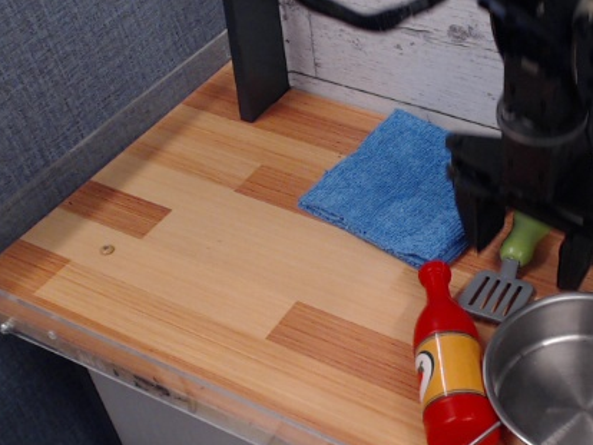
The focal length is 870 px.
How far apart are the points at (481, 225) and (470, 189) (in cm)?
3.0
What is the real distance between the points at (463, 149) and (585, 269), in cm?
8.5
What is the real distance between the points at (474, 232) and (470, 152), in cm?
5.1
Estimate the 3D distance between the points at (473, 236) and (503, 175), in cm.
6.1
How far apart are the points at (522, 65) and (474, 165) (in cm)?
8.2
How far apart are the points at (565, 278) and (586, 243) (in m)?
0.04
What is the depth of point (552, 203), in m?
0.41
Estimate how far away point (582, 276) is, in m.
0.44
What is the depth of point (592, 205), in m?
0.41
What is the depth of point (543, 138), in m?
0.38
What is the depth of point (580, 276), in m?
0.44
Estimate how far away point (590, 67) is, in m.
0.34
